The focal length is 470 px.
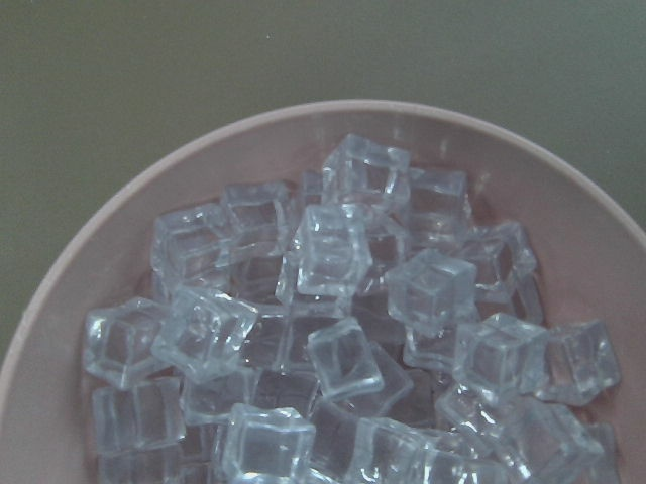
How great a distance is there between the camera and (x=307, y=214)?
0.527 feet

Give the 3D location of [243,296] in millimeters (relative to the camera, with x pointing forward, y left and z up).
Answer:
(170, 29, -19)

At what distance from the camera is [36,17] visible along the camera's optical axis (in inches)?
9.72

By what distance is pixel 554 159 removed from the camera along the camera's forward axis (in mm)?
133

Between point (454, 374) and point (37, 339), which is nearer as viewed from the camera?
point (37, 339)

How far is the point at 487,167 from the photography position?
0.149 m

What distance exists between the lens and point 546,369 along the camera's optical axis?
15.3 centimetres

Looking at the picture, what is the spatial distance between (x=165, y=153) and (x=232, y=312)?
0.371ft

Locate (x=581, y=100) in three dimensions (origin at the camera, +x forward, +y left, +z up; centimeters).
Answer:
(24.5, -13.5, 7.6)

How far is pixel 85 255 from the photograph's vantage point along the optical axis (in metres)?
0.135

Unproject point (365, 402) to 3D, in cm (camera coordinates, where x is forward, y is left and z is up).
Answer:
(16.6, -1.5, -5.6)

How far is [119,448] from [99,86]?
0.179 m

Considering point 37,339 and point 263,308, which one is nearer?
point 37,339

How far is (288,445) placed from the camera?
16.3cm

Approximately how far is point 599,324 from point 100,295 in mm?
160

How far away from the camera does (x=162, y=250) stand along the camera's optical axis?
15.6cm

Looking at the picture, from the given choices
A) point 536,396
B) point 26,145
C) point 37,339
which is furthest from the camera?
point 26,145

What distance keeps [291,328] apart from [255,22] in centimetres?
17.1

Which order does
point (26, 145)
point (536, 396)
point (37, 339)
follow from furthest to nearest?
point (26, 145) → point (536, 396) → point (37, 339)

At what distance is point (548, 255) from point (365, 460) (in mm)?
94

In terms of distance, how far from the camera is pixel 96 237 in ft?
0.442

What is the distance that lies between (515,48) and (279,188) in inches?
6.57

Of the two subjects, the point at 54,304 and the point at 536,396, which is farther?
the point at 536,396
